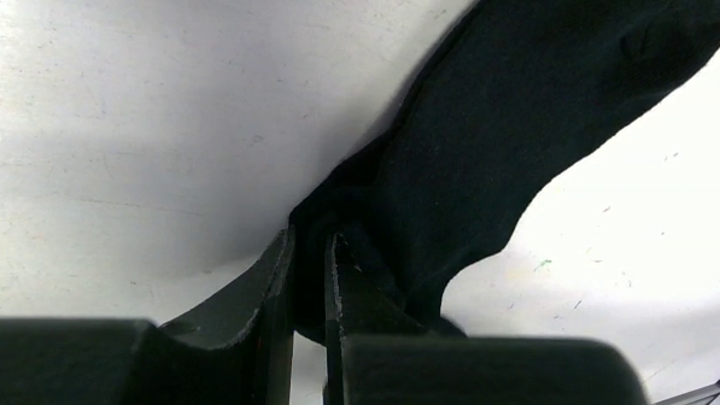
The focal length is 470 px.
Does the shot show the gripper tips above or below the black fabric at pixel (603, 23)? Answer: below
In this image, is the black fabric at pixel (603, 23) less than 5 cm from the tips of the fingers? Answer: no
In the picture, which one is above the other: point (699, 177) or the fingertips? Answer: point (699, 177)
